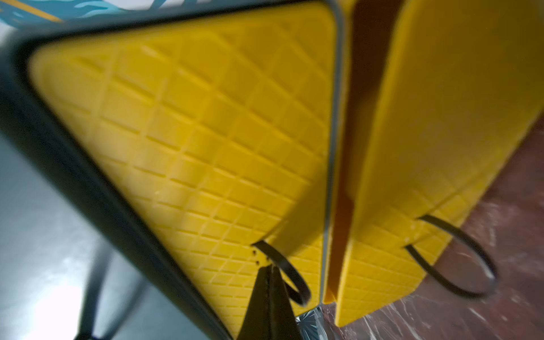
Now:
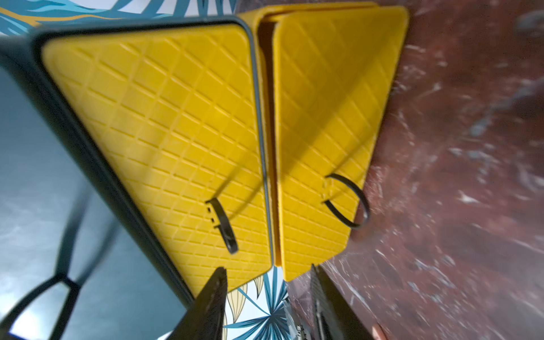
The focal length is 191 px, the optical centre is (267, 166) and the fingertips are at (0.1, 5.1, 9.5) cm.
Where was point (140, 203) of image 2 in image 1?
[173, 250]
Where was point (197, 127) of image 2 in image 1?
[248, 159]
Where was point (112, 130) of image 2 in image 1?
[136, 170]
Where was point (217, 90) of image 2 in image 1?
[280, 107]
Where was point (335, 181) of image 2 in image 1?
[426, 223]
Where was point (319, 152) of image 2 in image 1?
[418, 190]
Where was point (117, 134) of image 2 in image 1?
[143, 175]
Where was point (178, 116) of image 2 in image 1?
[223, 146]
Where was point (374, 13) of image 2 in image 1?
out of view
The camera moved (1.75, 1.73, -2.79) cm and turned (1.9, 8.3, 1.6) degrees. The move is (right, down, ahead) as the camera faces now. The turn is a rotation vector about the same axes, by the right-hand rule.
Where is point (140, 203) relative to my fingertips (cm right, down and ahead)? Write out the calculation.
Same point in image 1: (173, 250)
Lens distortion: small
Corrected for the turn = (173, 250) rotated by (-1.9, -8.3, -1.6) degrees = (137, 269)
Disparity in y = 269 − 203 = 66 px
Pixels from centre = 269 − 166 = 103 px
Depth = (focal length × move down − pixels from centre × move ahead) ÷ disparity = (191 × 1.73 − 103 × (-2.79)) ÷ 66 = (330.43 − (-287.37)) ÷ 66 = 617.8 ÷ 66 = 9.4 cm
Right of the camera = (x − centre x) × depth ÷ focal length = (140 − 267) × 9.4 ÷ 191 = -6.3 cm
Down from the camera = (y − centre y) × depth ÷ focal length = (203 − 166) × 9.4 ÷ 191 = 1.8 cm
From the fingertips = (right, down, depth) − fingertips = (-6.3, 1.8, 9.4) − (0.1, 5.1, 9.5) = (-6.4, -3.3, -0.1) cm
Would the fingertips close on that exact spot? no
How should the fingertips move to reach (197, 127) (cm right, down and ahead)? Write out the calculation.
Same point in image 1: (248, 159)
Lens distortion: small
Corrected for the turn = (248, 159) rotated by (-1.9, -8.3, -1.6) degrees = (219, 166)
Disparity in y = 166 − 127 = 39 px
Pixels from centre = 166 − 166 = 0 px
Depth = (focal length × move down − pixels from centre × move ahead) ÷ disparity = (191 × 1.73 − 0 × (-2.79)) ÷ 39 = (330.43 − 0) ÷ 39 = 330.43 ÷ 39 = 8.5 cm
Right of the camera = (x − centre x) × depth ÷ focal length = (197 − 267) × 8.5 ÷ 191 = -3.1 cm
Down from the camera = (y − centre y) × depth ÷ focal length = (127 − 166) × 8.5 ÷ 191 = -1.7 cm
From the fingertips = (right, down, depth) − fingertips = (-3.1, -1.7, 8.5) − (0.1, 5.1, 9.5) = (-3.2, -6.8, -1.0) cm
Would the fingertips close on that exact spot? no
